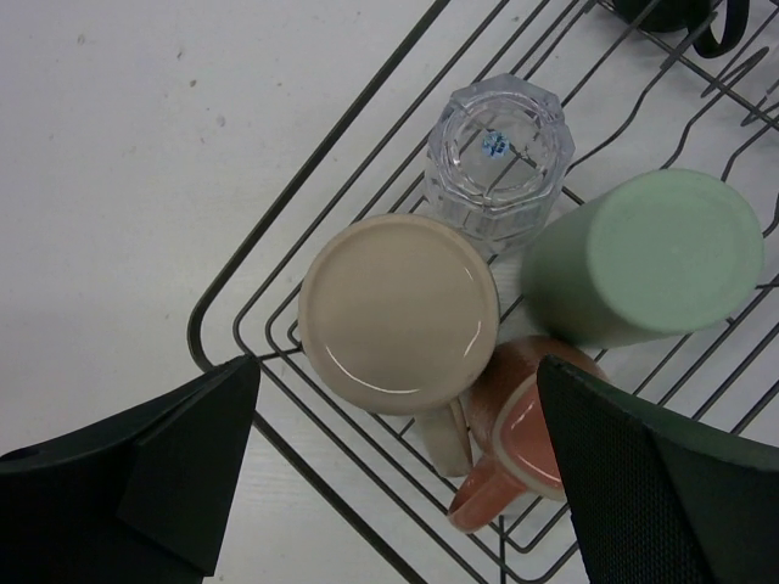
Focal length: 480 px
A hand reaching in from which edge of the photo is less likely to knock the mint green tumbler, left or right?
Answer:
left
If the mint green tumbler and the handle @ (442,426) are sorted by x with reverse=False, which ends up last, the handle or the mint green tumbler?
Answer:
the mint green tumbler
Treating the image as a 2D array with row 0 at the bottom, is the mug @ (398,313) in a lower-numbered row than the handle?
Answer:
no
